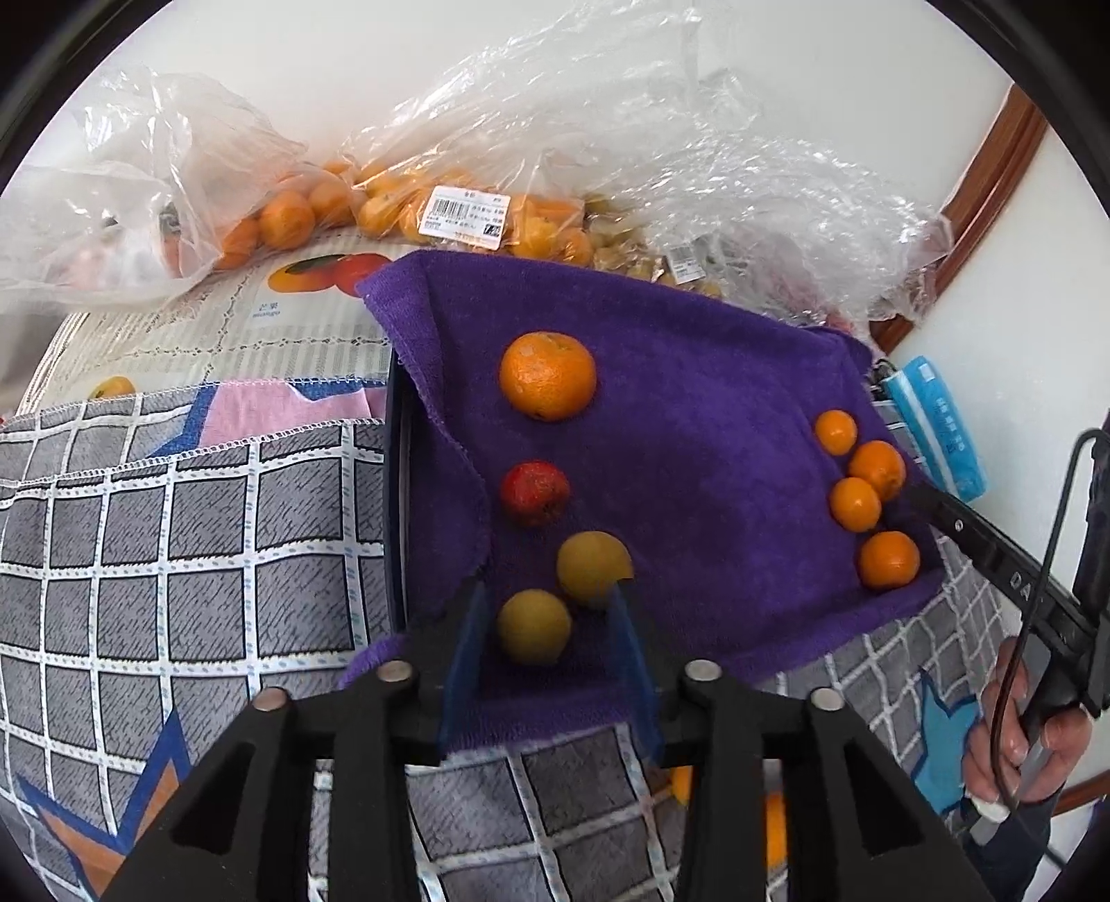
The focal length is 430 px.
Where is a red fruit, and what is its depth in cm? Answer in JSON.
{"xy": [533, 490], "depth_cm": 14.9}
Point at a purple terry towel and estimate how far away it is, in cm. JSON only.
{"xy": [695, 455], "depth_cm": 20.7}
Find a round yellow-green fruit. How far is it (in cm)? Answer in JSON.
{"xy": [533, 622], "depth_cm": 12.4}
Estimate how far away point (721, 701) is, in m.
0.064
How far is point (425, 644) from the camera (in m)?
0.082
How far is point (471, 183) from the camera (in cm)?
22.6
